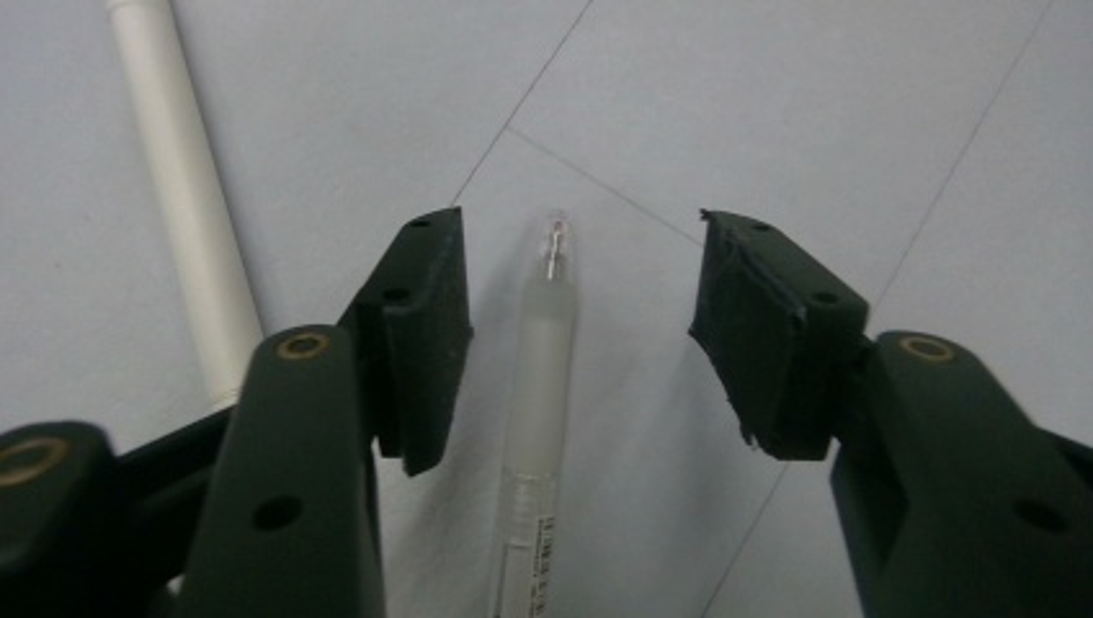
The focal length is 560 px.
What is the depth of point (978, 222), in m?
0.125
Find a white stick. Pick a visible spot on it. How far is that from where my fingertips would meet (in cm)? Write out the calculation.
Where the fingertips would meet: pixel (570, 284), depth ≈ 10.8 cm
White stick: pixel (181, 194), depth ≈ 12.0 cm
Ahead = object depth − fingertip depth = 12.0 − 10.8 = 1.2 cm
Right of the fingertips ≈ -8.3 cm
Down from the fingertips ≈ -2.0 cm
Straight-line distance = √(ahead² + right² + down²) = √(1.2² + (-8.3)² + (-2.0)²) = 8.6 cm
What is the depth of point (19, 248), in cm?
12.6
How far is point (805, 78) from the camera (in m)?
0.129
